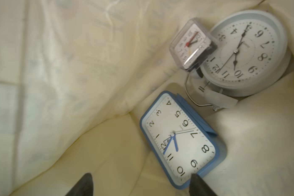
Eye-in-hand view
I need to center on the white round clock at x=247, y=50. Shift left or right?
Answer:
right
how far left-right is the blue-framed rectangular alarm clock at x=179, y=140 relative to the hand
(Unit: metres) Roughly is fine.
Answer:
0.06 to the right
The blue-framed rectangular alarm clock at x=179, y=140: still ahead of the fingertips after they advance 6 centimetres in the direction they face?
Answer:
Yes
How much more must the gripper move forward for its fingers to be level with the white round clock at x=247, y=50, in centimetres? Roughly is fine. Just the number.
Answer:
15
